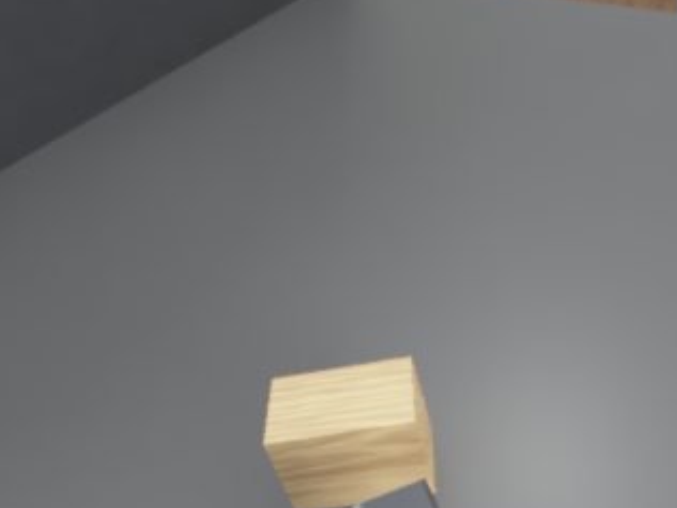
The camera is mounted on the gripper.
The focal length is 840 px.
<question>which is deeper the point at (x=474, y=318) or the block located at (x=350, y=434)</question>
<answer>The point at (x=474, y=318) is further away.</answer>
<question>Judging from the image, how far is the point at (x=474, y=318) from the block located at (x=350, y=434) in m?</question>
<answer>Somewhere around 0.137 m.</answer>
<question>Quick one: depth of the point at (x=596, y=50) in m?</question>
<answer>It's 0.683 m away.</answer>
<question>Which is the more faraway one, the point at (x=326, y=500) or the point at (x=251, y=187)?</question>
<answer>the point at (x=251, y=187)</answer>
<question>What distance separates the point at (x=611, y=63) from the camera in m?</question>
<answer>The depth is 0.661 m.</answer>
